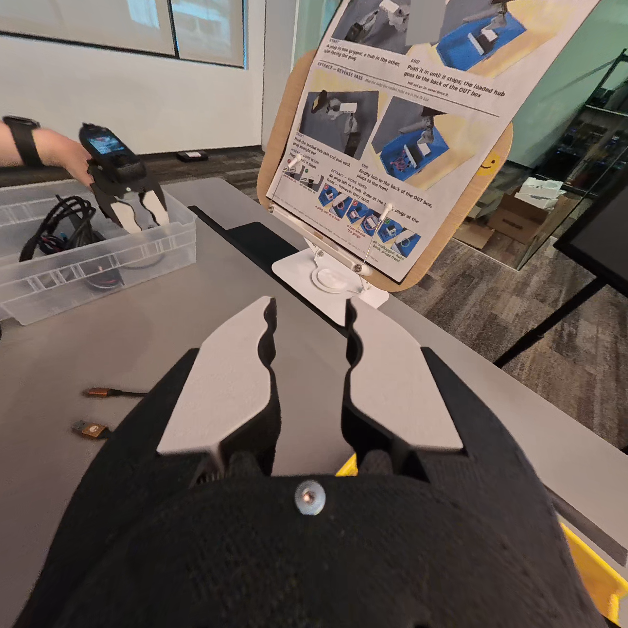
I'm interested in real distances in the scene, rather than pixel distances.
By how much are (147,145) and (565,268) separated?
13.562ft

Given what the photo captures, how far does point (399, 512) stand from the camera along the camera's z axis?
0.048 meters

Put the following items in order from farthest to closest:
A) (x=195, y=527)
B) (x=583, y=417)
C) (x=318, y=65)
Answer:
(x=583, y=417)
(x=318, y=65)
(x=195, y=527)

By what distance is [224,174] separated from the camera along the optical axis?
8.626 feet

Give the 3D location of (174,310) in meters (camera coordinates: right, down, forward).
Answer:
(-0.232, -0.005, 0.439)

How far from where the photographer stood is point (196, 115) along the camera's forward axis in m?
2.625

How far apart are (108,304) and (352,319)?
469 millimetres

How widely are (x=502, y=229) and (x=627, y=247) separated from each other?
8.976ft

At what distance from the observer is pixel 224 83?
2.639 metres

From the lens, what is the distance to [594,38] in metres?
4.119

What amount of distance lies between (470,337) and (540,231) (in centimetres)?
221.9

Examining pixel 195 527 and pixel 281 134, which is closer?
pixel 195 527

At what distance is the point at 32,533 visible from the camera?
0.239 m

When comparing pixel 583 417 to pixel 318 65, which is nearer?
pixel 318 65

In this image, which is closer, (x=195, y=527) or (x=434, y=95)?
(x=195, y=527)

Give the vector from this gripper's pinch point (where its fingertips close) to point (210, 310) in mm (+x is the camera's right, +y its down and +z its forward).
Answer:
(-177, 0, 309)

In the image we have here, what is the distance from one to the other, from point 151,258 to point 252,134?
3439mm

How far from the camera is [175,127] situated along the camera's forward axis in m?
2.549

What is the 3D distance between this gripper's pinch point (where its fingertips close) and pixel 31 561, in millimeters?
339

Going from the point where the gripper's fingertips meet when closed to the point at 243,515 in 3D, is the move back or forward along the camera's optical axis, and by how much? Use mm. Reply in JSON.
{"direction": "back", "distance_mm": 97}

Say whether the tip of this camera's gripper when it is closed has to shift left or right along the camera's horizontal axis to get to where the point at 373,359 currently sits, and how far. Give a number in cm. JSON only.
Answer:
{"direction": "right", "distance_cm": 2.1}

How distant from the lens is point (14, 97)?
5.829 ft

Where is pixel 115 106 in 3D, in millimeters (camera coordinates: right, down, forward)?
(-1631, -1704, 2167)

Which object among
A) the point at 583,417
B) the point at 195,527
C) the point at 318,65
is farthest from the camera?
the point at 583,417

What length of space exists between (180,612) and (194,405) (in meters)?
0.041

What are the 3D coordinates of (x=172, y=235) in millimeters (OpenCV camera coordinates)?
(-241, -134, 449)

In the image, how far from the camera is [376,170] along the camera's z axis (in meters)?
0.356
